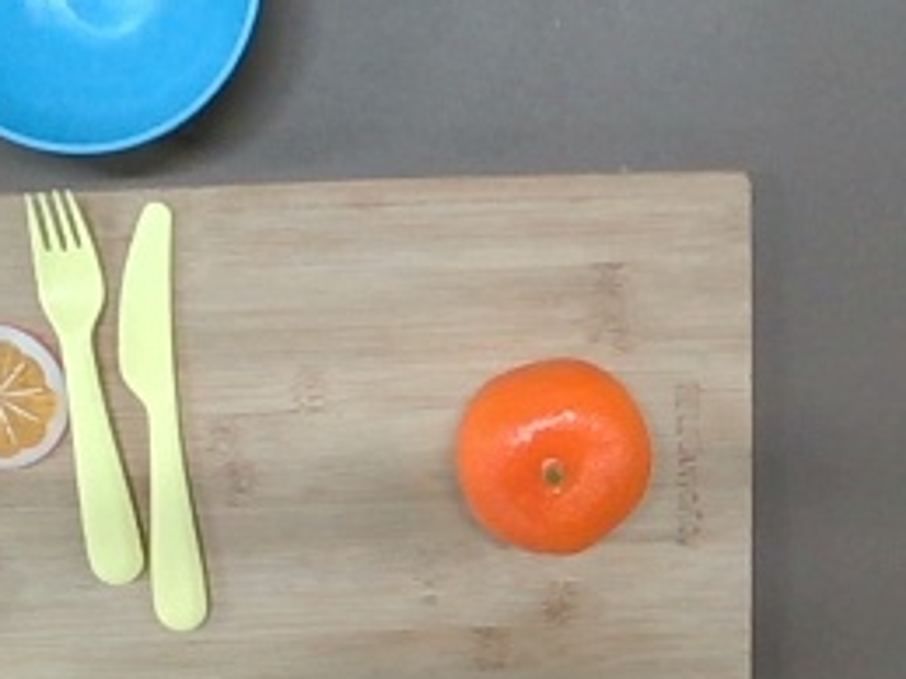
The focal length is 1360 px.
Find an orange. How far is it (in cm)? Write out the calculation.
Location: (557, 449)
Edge pixels: (456, 455), (648, 455)
Apparent size = 648 - 456 = 192 px
Actual size: about 7.1 cm
Depth = focal length * actual size / apparent size = 1360 * 7.1 / 192 = 50.3 cm
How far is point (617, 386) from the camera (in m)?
0.52
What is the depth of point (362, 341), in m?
0.54
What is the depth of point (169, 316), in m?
0.54
